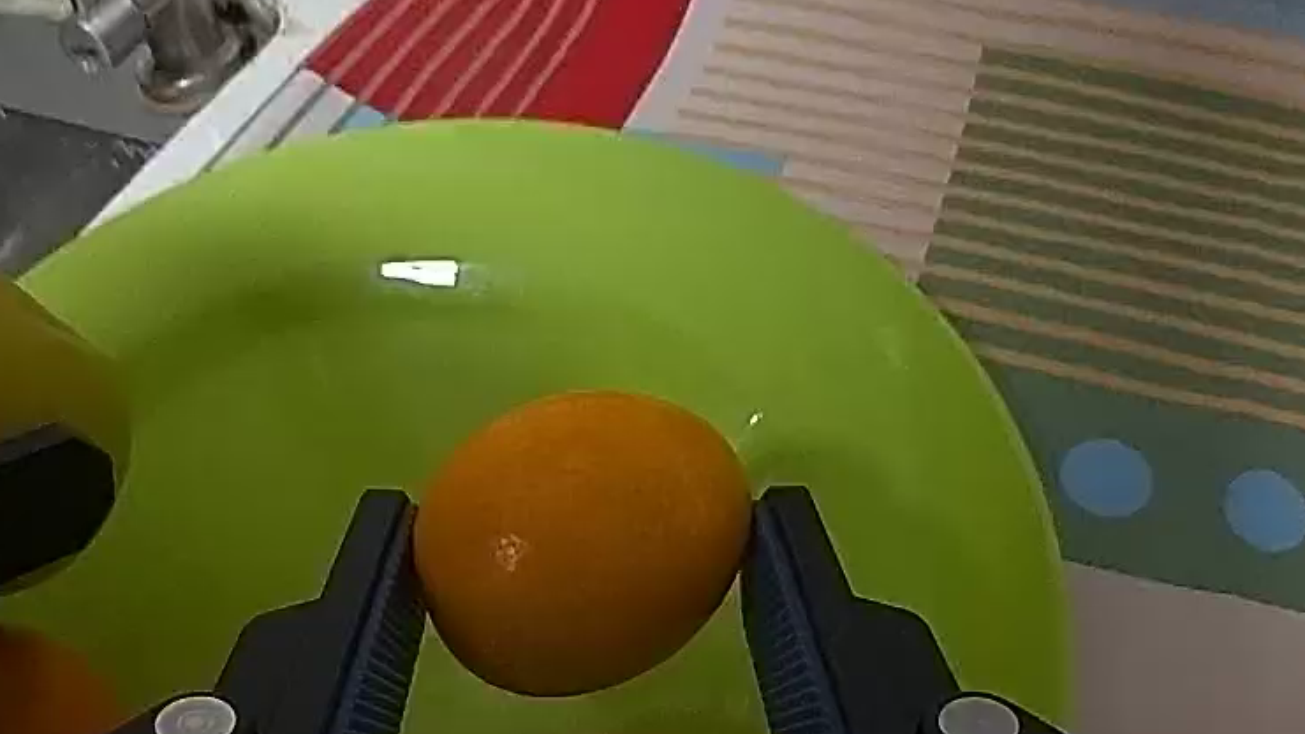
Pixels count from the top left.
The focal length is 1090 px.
Scanning the picture left to right like English text, which would you reach first, the orange at (582, 535) or the curved faucet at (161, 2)?
The curved faucet

Which direction, right or left, is a sideways-moving arm going if it passes over the orange at (582, 535) before the curved faucet?
Left

